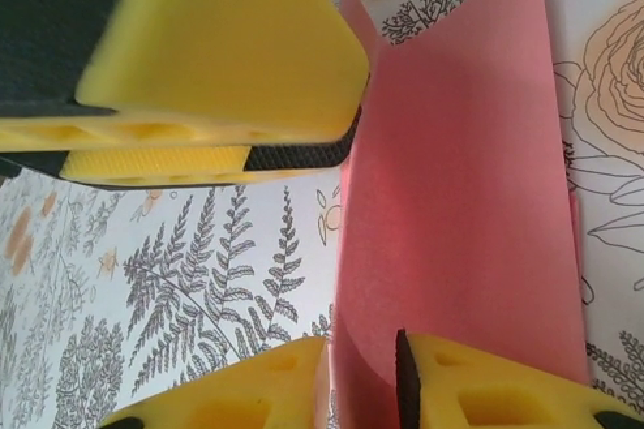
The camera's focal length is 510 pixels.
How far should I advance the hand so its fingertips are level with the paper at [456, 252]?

Estimated 0.9 in.

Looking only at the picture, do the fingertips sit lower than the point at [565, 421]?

No.

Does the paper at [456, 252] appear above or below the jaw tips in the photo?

The paper at [456, 252] appears above the jaw tips in the photo.

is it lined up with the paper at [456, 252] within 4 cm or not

Yes

